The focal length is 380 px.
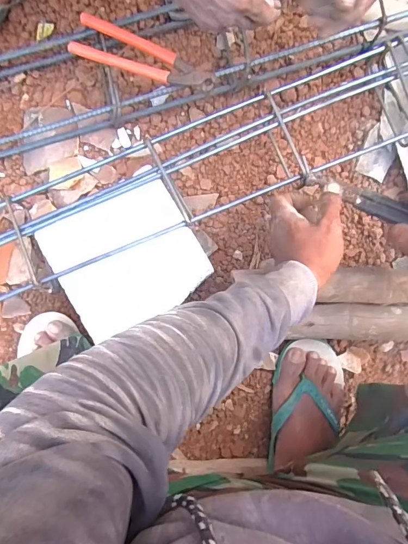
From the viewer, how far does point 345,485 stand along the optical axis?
1.061 ft

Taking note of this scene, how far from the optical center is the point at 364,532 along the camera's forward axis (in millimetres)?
212

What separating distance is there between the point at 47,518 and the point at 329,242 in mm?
359

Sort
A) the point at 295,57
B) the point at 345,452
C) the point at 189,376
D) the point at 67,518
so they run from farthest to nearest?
1. the point at 295,57
2. the point at 345,452
3. the point at 189,376
4. the point at 67,518

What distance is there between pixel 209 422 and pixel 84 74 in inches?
24.94

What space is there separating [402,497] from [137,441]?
0.197m

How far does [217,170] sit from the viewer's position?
0.642 m

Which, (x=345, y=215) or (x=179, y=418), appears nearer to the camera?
(x=179, y=418)

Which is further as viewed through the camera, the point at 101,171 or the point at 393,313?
the point at 101,171

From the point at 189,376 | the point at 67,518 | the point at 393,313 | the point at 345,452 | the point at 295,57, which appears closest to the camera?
the point at 67,518

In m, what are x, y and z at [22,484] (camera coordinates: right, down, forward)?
(-0.097, 0.114, 0.203)

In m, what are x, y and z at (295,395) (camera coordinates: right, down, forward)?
(0.141, 0.190, 0.583)

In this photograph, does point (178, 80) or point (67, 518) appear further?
point (178, 80)

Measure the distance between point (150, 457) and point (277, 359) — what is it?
39.9 cm

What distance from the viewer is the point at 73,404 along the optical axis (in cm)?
25.6

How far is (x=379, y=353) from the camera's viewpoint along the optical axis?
0.618 meters

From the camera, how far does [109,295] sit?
1.868 ft

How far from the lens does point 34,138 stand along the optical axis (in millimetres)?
646

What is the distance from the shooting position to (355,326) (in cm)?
53.7

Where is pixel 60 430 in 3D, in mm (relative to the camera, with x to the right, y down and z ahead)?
(-89, 98, 234)

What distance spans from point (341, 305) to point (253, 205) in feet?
0.716

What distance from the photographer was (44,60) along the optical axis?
2.150 feet

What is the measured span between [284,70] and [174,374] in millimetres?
547
